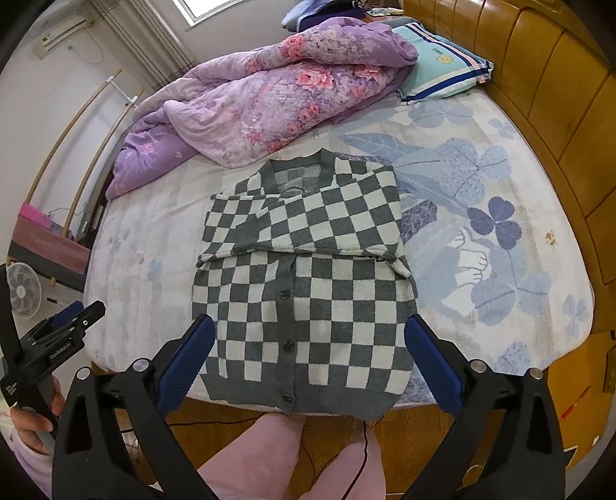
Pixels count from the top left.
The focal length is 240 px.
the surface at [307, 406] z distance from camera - 42.2 centimeters.
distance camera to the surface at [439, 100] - 58.8 centimeters.
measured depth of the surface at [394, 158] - 58.1 centimeters.
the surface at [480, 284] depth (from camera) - 40.4 centimeters.
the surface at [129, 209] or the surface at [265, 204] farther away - The surface at [129, 209].
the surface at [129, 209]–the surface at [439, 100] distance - 140.2 centimeters.
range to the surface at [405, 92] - 63.7 centimeters.
